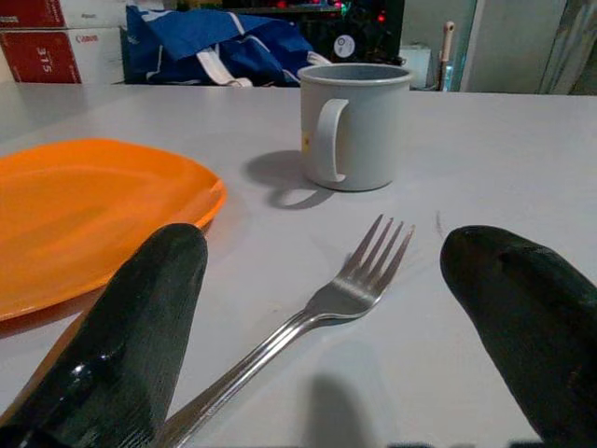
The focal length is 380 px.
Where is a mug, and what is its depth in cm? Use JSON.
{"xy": [353, 111], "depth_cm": 23.6}
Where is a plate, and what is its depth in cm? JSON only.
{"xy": [81, 201], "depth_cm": 25.9}
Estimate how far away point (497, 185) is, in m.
0.28
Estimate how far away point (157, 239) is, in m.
0.08
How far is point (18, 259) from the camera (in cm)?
20.0
